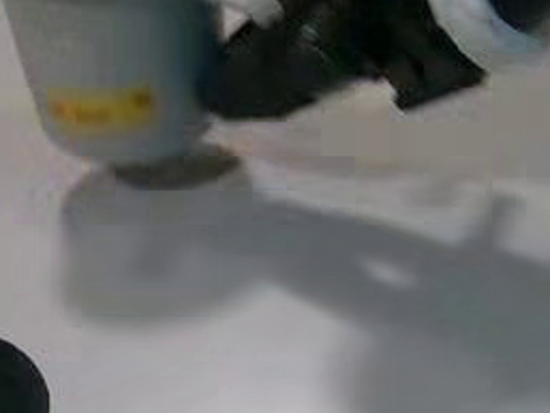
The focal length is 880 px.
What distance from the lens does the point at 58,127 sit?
330 millimetres

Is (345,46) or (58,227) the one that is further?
(58,227)

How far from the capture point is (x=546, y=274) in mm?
280

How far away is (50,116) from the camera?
328mm

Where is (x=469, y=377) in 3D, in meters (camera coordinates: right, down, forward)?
(0.057, 0.051, 0.254)

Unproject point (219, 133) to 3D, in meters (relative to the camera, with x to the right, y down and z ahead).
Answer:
(-0.023, -0.029, 0.363)

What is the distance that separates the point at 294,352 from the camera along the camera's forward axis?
27.1 cm

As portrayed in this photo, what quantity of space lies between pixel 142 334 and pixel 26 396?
19.2cm

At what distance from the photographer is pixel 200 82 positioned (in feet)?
1.052

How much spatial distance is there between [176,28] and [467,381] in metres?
0.149

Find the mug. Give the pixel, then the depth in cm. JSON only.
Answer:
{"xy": [101, 9], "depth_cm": 28.5}

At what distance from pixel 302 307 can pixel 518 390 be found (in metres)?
0.073

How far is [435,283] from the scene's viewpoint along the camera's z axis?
28.4 centimetres

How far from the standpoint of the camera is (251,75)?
11.59 inches

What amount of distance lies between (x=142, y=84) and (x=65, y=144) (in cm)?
4.8

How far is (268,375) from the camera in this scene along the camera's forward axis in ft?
0.872
